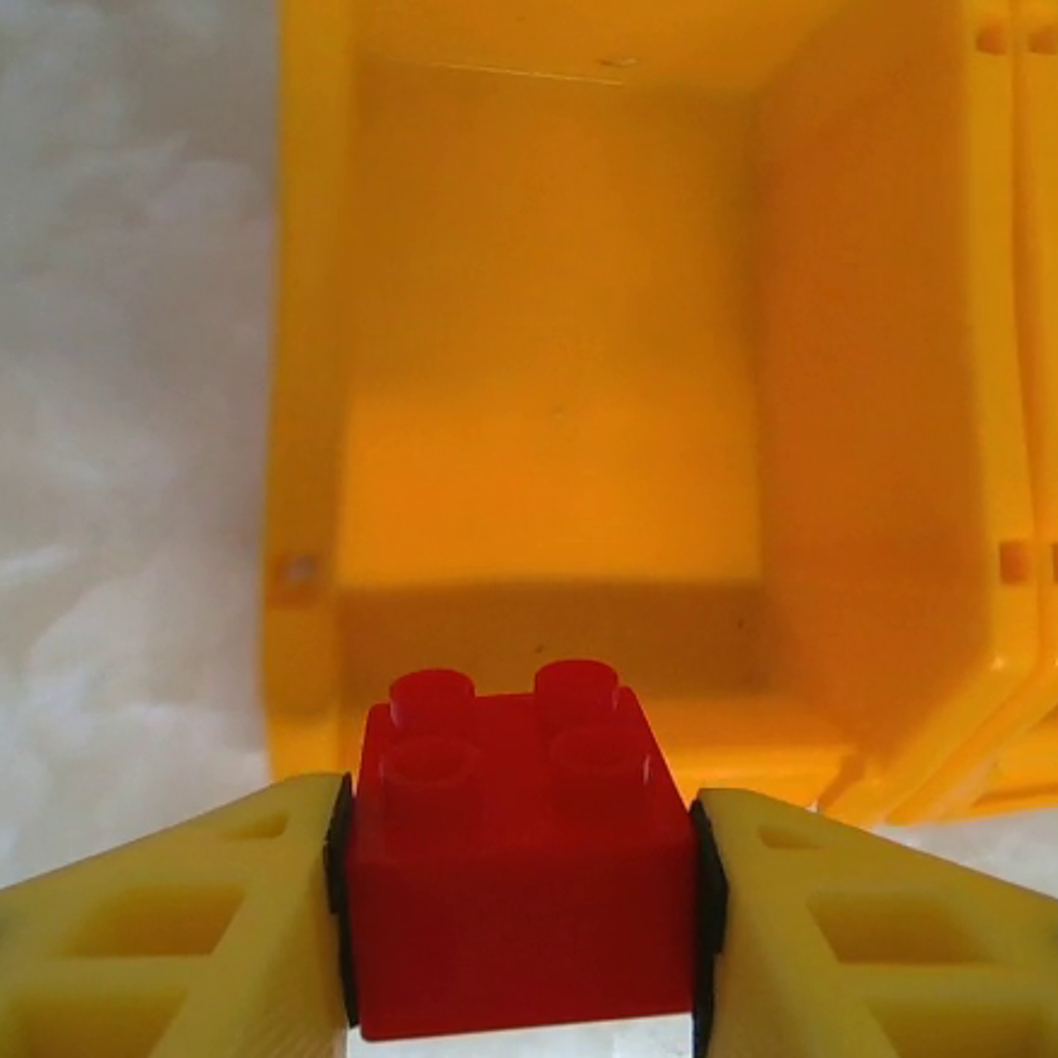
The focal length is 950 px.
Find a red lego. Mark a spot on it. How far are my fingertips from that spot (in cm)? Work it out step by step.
Where the fingertips would meet: at (527, 833), depth ≈ 9.4 cm
Red lego: at (524, 854), depth ≈ 7.9 cm
Ahead = object depth − fingertip depth = 7.9 − 9.4 = -1.5 cm
Right of the fingertips ≈ 0.0 cm
Down from the fingertips ≈ -0.4 cm
Distance = √(ahead² + right² + down²) = √((-1.5)² + 0.0² + (-0.4)²) = 1.6 cm
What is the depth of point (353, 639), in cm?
20.3
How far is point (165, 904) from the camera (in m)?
0.071
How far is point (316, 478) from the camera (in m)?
0.129
